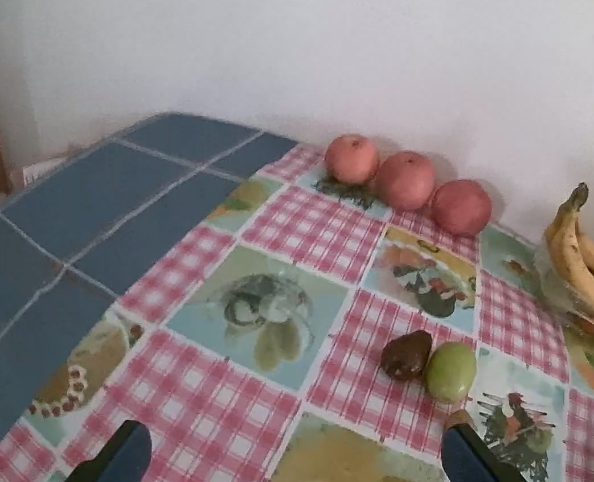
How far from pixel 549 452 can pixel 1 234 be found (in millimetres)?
622

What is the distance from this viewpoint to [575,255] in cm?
30.6

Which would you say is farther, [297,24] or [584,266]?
[297,24]

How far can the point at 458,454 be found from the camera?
8.0 centimetres

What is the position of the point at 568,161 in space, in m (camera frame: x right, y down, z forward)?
(0.384, -0.142, 0.387)

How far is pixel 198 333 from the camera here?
254 mm

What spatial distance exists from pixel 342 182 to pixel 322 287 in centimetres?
20.8

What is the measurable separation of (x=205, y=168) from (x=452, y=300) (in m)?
0.34

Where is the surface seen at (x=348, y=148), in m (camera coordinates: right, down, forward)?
(0.067, -0.123, 0.448)

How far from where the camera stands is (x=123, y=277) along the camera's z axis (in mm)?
287

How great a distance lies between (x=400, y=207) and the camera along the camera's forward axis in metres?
0.44

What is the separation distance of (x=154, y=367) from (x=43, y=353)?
0.327 ft

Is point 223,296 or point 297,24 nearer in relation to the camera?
point 223,296

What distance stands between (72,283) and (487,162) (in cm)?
53.5

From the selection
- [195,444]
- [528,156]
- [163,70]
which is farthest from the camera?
[163,70]

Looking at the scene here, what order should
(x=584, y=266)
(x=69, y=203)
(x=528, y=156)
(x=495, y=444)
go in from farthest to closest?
(x=528, y=156)
(x=69, y=203)
(x=584, y=266)
(x=495, y=444)

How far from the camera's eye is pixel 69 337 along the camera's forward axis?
230 millimetres

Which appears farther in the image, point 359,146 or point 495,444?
point 359,146

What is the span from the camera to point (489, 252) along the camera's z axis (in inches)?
16.45

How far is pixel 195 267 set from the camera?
1.019ft

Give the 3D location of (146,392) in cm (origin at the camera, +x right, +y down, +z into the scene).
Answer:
(-10.6, 10.1, 20.9)

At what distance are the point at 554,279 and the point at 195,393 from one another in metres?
0.39

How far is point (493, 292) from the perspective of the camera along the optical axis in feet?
1.14
